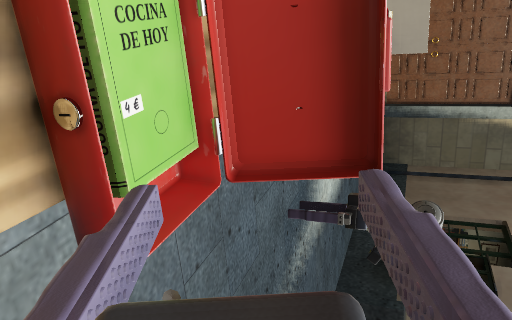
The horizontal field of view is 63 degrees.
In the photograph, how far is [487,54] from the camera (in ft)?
29.588

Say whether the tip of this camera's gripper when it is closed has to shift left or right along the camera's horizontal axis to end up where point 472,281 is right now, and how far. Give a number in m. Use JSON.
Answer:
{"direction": "right", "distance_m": 0.049}

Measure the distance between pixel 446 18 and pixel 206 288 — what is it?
8967mm

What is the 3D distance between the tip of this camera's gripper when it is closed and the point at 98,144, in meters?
0.154

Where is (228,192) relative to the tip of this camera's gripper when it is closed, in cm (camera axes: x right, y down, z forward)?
(-15.7, 16.9, 219.4)

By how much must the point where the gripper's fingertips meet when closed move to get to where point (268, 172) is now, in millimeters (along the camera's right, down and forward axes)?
(13, 0, 303)

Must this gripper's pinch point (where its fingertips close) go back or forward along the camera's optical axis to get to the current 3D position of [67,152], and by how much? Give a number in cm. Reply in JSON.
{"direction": "forward", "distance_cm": 12.7}

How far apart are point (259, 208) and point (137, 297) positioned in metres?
1.354

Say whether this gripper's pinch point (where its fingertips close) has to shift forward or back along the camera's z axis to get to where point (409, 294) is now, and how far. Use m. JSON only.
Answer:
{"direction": "back", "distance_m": 0.061}

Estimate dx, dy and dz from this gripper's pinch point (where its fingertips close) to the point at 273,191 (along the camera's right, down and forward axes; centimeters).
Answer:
(13.0, 22.2, 296.4)

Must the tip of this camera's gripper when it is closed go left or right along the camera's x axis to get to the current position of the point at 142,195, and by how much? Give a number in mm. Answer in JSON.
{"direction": "left", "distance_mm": 44}

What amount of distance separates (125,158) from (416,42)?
1.152m

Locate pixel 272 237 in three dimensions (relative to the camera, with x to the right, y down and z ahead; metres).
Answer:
(0.125, 0.587, 3.166)

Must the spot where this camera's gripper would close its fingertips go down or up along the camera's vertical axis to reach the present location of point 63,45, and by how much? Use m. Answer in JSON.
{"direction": "up", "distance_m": 0.086}

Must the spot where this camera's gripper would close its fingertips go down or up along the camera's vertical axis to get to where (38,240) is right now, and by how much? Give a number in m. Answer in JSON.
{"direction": "down", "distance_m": 0.210}

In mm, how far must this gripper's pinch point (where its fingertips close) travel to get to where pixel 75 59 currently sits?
164

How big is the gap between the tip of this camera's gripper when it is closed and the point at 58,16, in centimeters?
17.9

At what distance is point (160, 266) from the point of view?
175.0cm

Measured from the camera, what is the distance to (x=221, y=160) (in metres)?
2.255

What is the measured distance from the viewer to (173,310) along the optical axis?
0.155ft
